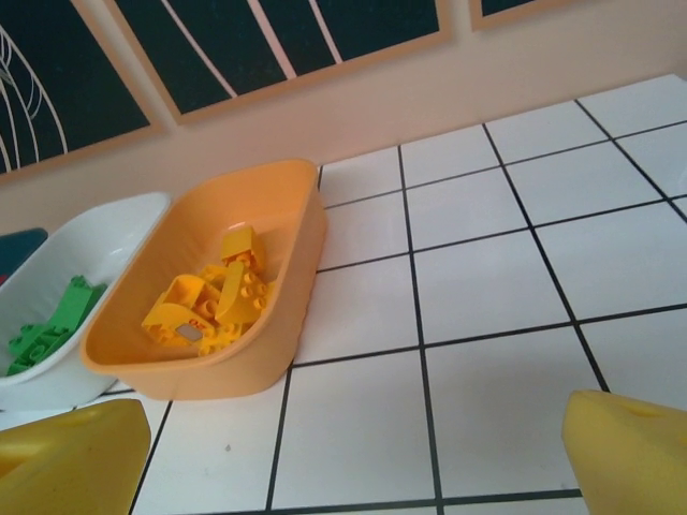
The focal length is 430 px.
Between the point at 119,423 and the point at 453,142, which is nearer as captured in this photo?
the point at 119,423

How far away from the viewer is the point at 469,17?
0.42 meters

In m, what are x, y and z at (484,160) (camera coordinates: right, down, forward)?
(0.146, -0.105, 0.435)

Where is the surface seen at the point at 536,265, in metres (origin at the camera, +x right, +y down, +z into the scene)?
(0.145, 0.003, 0.316)

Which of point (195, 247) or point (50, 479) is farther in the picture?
point (195, 247)

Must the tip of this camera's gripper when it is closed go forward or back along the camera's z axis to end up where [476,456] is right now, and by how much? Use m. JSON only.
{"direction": "forward", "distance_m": 0.139}

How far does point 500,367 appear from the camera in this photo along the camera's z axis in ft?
0.87

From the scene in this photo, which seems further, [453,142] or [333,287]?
[453,142]

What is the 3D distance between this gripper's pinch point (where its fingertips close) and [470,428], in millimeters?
179

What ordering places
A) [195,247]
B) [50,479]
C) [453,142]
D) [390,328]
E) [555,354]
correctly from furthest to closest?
1. [453,142]
2. [195,247]
3. [390,328]
4. [555,354]
5. [50,479]

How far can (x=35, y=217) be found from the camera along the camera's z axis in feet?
2.01

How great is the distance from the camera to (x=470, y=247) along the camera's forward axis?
1.152 feet

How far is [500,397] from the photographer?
0.828 ft

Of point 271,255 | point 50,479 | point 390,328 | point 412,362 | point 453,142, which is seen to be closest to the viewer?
point 50,479

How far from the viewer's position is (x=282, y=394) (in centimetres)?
30.3

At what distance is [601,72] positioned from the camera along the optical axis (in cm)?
45.0

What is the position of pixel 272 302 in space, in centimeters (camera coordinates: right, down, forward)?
(-4.6, 2.6, 27.7)

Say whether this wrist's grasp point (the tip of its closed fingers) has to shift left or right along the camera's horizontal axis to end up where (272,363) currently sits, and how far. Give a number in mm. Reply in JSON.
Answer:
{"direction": "left", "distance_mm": 51}

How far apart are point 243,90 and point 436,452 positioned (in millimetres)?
420

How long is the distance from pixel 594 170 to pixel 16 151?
67.2 cm

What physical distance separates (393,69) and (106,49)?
312 millimetres

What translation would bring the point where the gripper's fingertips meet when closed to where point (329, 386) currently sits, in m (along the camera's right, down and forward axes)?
(-0.012, 0.053, 0.203)

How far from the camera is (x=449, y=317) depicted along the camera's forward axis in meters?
0.31

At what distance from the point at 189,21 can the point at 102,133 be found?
187 mm

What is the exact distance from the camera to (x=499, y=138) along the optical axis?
0.46m

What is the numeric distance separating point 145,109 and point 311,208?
0.918ft

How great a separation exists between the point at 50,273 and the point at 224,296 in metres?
0.26
